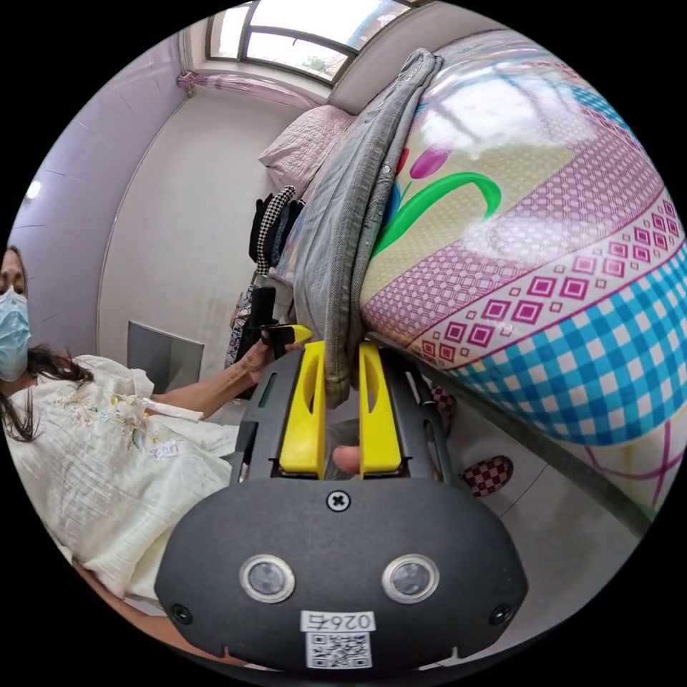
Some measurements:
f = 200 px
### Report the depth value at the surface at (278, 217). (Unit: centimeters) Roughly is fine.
88

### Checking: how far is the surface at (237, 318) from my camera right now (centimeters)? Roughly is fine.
201

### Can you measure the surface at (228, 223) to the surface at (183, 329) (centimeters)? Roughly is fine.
131

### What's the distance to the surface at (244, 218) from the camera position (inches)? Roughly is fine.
65

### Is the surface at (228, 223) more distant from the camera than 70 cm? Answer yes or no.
yes

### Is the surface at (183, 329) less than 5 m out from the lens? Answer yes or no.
yes

